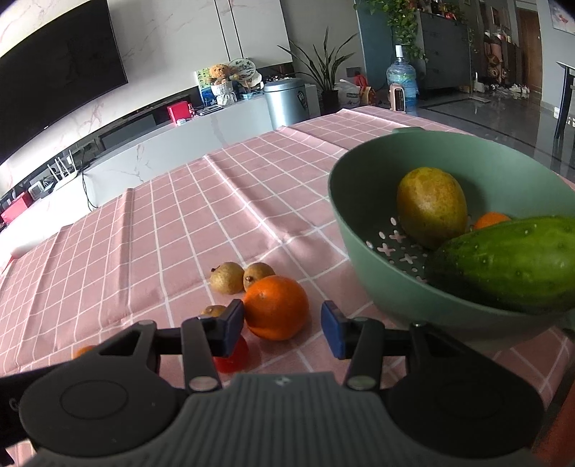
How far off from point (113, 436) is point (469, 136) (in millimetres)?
285

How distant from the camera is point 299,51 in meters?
1.687

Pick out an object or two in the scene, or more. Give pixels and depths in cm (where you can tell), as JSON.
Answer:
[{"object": "small orange", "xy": [491, 219]}, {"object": "tomato", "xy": [234, 356]}, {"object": "smaller orange", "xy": [276, 307], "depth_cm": 15.4}, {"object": "cucumber", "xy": [510, 262], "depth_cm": 6.6}, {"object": "yellow-green fruit", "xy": [431, 207], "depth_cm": 17.1}, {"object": "green colander bowl", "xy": [359, 230]}]

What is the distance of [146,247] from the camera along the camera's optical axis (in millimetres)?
289

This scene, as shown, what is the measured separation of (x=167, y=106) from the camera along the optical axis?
1.526 meters

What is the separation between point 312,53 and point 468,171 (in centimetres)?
210.1

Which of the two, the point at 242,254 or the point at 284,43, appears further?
the point at 284,43

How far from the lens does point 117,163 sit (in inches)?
51.54

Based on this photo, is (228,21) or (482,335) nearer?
(482,335)

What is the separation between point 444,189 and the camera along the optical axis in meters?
0.168

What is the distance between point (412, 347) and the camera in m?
0.074

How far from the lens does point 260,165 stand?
0.400 metres

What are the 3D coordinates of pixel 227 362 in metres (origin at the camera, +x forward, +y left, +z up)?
(0.144, 0.033, -0.070)

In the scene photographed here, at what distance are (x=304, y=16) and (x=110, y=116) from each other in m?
1.605

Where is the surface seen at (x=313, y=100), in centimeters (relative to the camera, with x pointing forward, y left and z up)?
(169.2, -20.6, 98.5)

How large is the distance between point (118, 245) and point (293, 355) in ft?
0.884

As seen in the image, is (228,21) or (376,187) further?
(228,21)

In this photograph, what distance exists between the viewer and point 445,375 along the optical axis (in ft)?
0.174
